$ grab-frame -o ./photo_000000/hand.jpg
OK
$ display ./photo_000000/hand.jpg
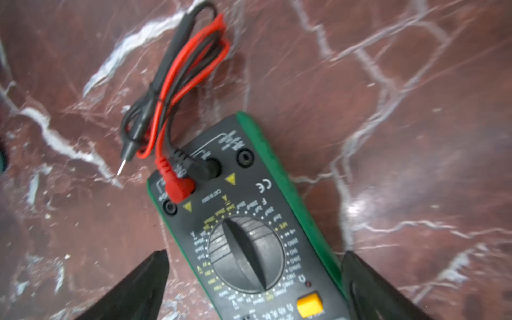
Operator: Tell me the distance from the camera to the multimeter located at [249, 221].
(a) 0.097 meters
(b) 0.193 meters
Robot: (a) 0.097 meters
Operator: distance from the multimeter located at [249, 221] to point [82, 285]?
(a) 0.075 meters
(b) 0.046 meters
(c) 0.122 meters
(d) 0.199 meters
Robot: (d) 0.199 meters
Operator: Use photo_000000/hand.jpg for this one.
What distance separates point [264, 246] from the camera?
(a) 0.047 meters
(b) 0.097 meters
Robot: (b) 0.097 meters
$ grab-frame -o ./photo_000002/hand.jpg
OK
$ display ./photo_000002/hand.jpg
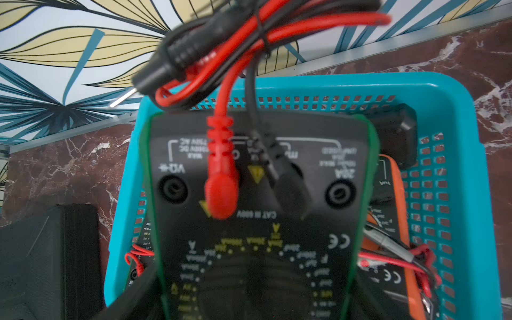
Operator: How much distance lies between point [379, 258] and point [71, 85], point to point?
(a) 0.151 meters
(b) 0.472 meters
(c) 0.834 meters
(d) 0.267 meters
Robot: (b) 0.472 meters
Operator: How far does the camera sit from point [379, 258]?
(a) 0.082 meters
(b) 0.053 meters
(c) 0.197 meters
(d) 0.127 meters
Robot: (d) 0.127 meters
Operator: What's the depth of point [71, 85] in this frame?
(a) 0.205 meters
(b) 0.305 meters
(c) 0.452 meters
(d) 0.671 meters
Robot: (b) 0.305 meters
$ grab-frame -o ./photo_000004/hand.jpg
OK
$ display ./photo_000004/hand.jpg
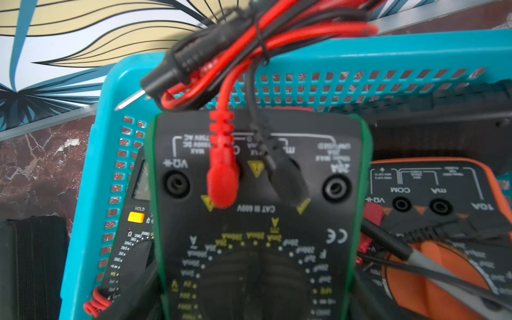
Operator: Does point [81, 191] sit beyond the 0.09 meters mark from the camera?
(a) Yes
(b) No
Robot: (a) Yes
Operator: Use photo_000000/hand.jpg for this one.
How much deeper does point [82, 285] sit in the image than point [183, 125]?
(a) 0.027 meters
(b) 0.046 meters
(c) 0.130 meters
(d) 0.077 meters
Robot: (b) 0.046 meters
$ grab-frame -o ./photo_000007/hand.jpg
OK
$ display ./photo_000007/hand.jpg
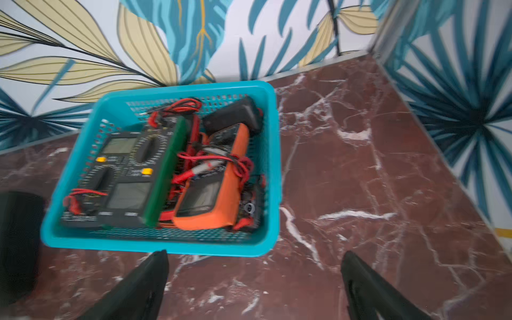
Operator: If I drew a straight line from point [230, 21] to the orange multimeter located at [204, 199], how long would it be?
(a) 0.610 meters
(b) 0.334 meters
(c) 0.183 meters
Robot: (b) 0.334 meters
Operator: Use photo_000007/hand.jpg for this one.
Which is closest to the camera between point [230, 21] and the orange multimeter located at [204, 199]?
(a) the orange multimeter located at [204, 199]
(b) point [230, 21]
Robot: (a) the orange multimeter located at [204, 199]
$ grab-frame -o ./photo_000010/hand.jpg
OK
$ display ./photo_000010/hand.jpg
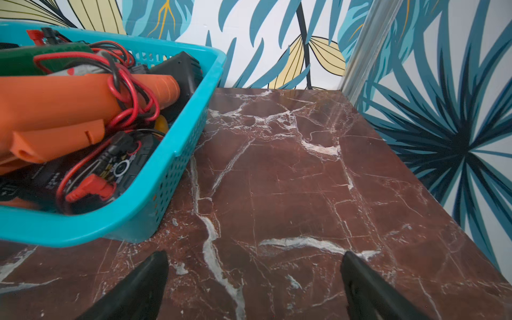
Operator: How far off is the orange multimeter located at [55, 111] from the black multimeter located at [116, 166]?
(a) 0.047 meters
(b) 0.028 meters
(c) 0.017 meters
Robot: (a) 0.047 meters
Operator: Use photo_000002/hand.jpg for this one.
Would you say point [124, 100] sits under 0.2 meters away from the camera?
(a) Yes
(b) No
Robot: (b) No
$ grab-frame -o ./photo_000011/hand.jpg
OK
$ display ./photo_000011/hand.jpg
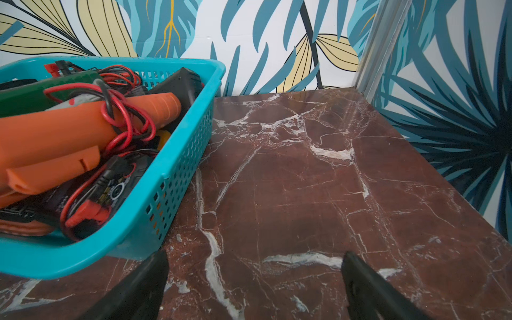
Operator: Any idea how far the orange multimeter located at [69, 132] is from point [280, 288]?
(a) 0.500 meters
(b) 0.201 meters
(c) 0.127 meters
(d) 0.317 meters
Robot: (b) 0.201 meters
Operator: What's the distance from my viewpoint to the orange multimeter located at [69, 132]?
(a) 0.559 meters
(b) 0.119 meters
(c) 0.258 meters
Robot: (b) 0.119 meters
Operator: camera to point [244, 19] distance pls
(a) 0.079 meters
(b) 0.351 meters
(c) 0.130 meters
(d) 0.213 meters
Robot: (b) 0.351 meters
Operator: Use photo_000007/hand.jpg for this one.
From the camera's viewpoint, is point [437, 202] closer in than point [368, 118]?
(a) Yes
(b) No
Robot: (a) Yes
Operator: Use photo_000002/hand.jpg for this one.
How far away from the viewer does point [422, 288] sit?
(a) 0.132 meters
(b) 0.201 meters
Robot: (a) 0.132 meters
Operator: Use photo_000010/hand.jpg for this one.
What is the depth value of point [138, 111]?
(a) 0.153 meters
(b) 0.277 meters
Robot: (a) 0.153 meters
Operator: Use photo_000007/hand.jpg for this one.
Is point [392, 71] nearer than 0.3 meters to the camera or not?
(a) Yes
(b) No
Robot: (b) No
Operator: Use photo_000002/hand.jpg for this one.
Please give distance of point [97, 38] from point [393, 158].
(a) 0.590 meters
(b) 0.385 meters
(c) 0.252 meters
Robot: (b) 0.385 meters
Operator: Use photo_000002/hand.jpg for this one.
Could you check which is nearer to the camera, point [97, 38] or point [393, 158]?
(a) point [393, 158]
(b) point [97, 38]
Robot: (a) point [393, 158]
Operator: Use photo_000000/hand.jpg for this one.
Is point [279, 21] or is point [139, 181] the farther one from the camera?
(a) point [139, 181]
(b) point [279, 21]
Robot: (a) point [139, 181]
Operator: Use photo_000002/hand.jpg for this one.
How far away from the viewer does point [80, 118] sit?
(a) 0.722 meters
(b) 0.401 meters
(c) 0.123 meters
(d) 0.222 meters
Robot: (b) 0.401 meters
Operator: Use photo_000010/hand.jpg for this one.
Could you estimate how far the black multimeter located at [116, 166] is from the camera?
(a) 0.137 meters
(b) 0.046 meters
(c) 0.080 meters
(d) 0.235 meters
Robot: (a) 0.137 meters
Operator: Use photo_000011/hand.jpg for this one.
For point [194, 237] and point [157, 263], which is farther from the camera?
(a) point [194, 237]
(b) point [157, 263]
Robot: (a) point [194, 237]
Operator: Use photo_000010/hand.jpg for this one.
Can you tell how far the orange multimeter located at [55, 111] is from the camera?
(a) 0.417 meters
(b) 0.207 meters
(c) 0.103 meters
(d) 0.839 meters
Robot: (c) 0.103 meters
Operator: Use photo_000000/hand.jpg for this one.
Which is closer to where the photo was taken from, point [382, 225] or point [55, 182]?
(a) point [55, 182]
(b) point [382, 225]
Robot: (b) point [382, 225]
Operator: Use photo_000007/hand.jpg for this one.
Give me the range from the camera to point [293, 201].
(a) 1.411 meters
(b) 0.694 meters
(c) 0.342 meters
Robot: (c) 0.342 meters
